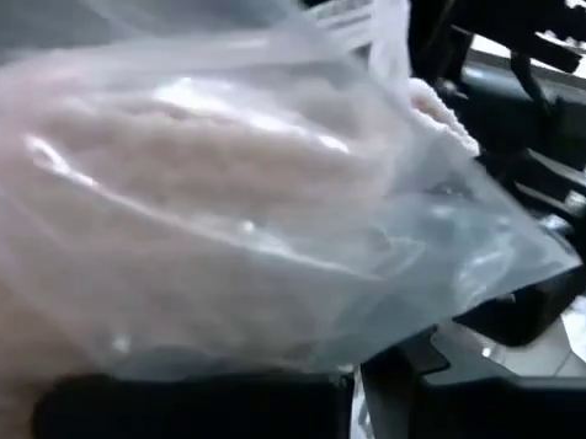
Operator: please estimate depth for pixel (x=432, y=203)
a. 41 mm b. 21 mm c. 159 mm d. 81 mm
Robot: d.
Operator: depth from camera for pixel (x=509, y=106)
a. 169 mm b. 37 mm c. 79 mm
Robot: a.
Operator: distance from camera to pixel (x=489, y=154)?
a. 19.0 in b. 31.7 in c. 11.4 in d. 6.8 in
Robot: d.
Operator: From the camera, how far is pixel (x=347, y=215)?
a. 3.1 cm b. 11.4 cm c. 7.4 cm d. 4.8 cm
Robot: c.
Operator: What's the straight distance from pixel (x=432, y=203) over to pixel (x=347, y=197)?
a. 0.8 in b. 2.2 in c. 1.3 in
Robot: a.
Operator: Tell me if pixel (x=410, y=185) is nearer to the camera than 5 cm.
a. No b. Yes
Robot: a.
